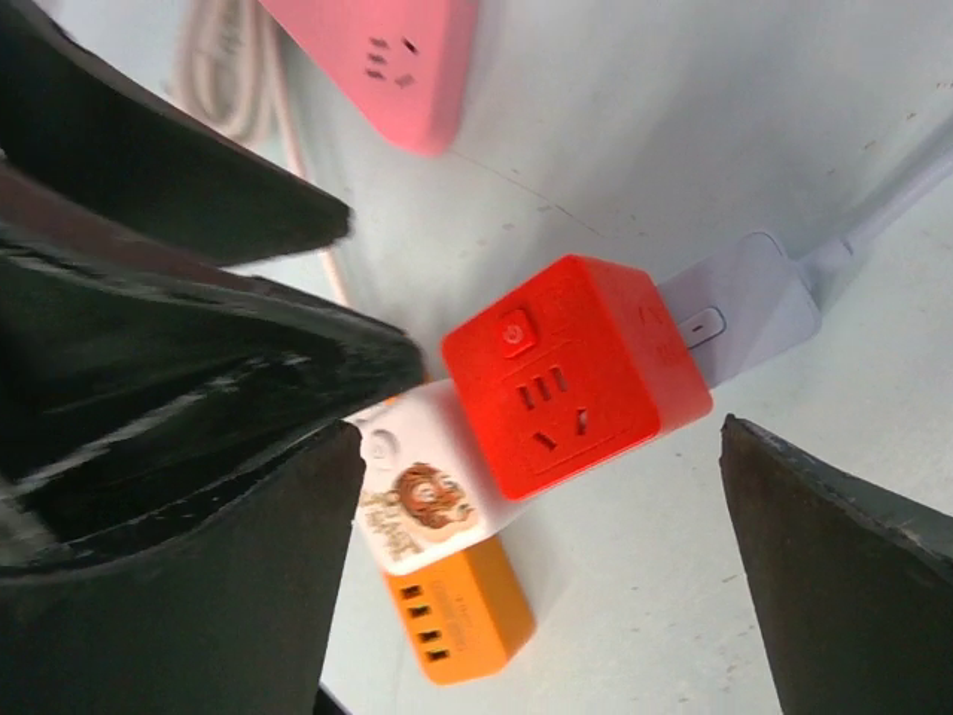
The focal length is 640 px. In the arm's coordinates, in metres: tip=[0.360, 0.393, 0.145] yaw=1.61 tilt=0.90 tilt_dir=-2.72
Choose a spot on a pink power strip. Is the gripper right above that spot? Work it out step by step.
Pink power strip: at (390, 45)
Where the gripper would land: (600, 409)
Error right in the picture ~ -0.112 m
Error up in the picture ~ 0.139 m
Picture right, in the arm's axes = (cos(yaw), sin(yaw)) = (cos(1.61), sin(1.61)) = (-0.039, 0.999)
Picture up, in the arm's axes = (-sin(yaw), cos(yaw)) = (-0.999, -0.039)
Move = error right * picture right + error up * picture up = -0.112 * (-0.039, 0.999) + 0.139 * (-0.999, -0.039) = (-0.134, -0.117) m
New position = tip + move = (0.360, 0.393) + (-0.134, -0.117) = (0.226, 0.276) m
Distance to move = sqrt((-0.134)**2 + (-0.117)**2) = 0.178 m
Lined up (within 0.02 m)? 0.178 >= 0.02, so no
